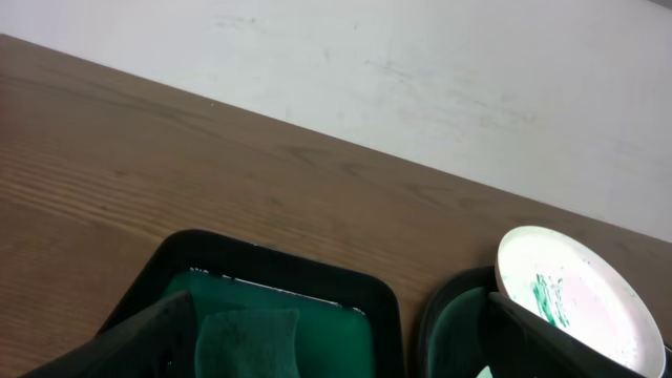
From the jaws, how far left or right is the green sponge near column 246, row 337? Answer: 6.0 centimetres left
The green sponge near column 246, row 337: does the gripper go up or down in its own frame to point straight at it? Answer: down
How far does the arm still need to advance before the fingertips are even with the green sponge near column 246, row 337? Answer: 8.5 centimetres
